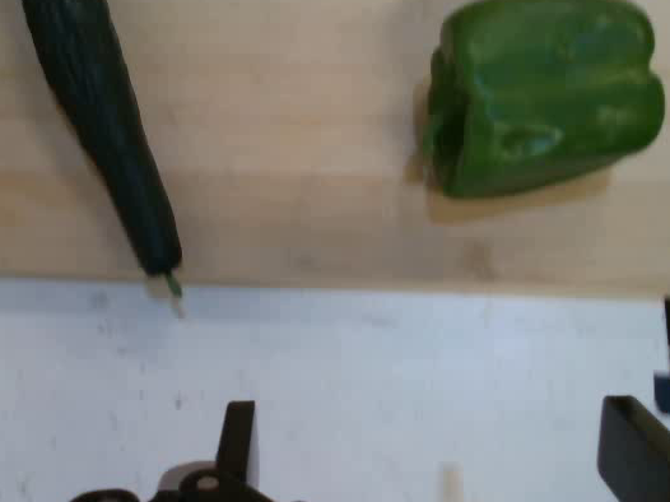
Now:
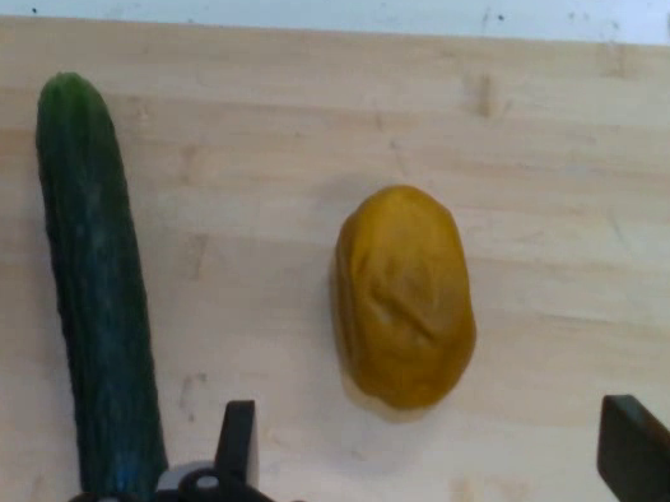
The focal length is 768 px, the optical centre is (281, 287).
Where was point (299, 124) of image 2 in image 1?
out of view
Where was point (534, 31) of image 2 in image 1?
out of view
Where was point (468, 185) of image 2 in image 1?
out of view
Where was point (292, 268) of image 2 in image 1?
out of view
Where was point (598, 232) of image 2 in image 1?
out of view
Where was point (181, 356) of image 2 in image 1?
out of view
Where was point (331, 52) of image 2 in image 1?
out of view
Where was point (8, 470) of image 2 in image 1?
out of view
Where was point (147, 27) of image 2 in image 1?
out of view
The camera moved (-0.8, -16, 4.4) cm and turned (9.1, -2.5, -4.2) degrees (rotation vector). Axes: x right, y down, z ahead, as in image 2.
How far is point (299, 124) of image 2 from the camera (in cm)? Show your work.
Same point in image 1: out of view, so can't triangulate
Depth by eye ≈ 41.1 cm
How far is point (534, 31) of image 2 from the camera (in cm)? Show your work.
Same point in image 1: out of view, so can't triangulate
Depth by eye ≈ 41.0 cm
